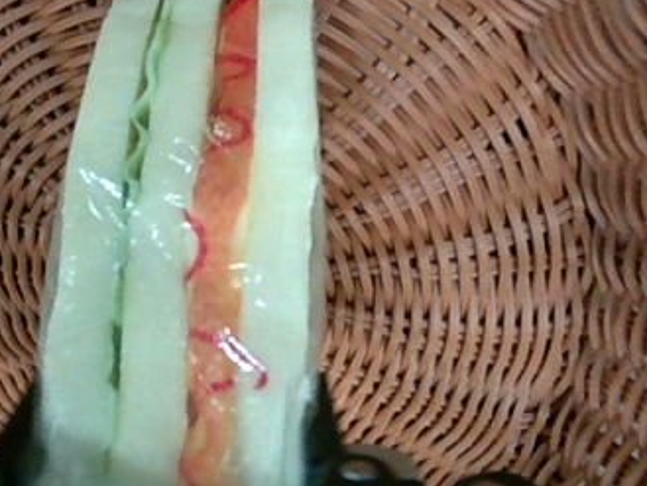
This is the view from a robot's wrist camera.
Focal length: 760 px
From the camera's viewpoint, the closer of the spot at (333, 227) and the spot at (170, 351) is the spot at (170, 351).
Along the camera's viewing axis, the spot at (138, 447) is 0.13 m out.
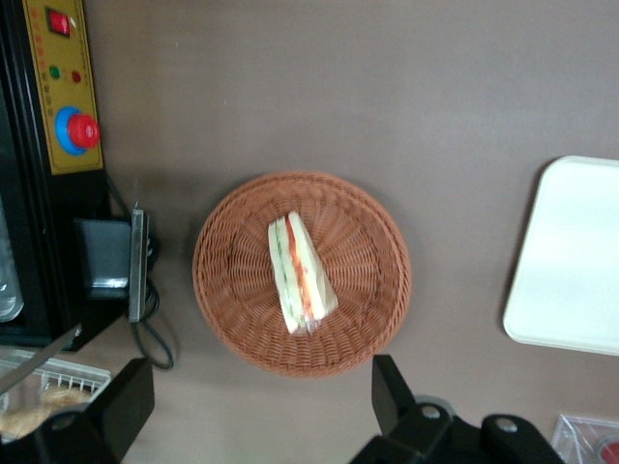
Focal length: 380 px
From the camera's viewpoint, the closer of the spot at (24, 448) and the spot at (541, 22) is the spot at (24, 448).
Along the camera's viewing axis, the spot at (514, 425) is 0.10 m out.
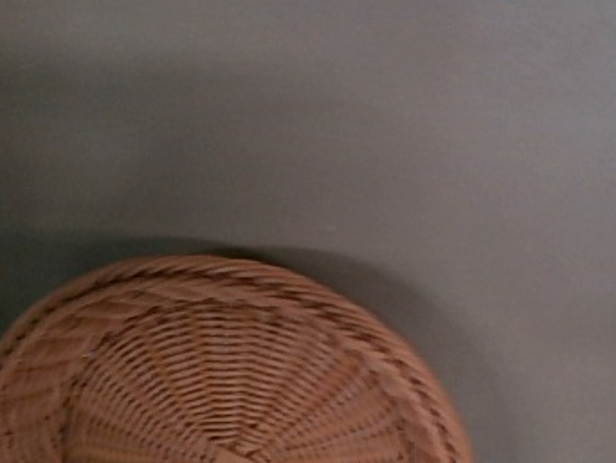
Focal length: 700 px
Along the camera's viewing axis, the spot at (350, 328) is 0.35 m out.
